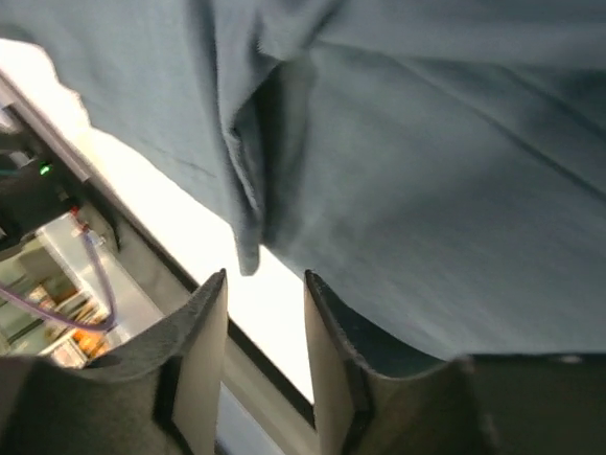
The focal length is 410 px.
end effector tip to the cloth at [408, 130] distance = 0.072 m
